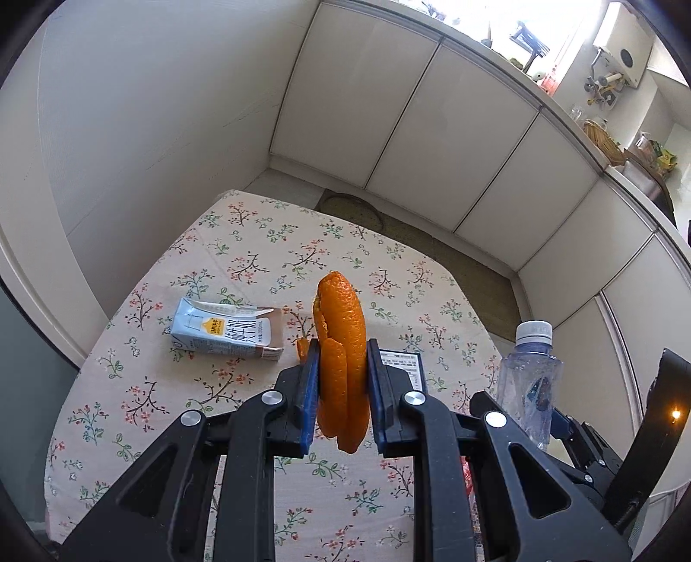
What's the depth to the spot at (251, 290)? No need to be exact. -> 32 cm
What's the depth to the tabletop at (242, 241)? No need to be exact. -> 37 cm
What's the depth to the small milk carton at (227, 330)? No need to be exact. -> 25 cm
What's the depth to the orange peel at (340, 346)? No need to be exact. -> 10 cm
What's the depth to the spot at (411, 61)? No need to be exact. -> 59 cm
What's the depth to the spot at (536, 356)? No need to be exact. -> 15 cm
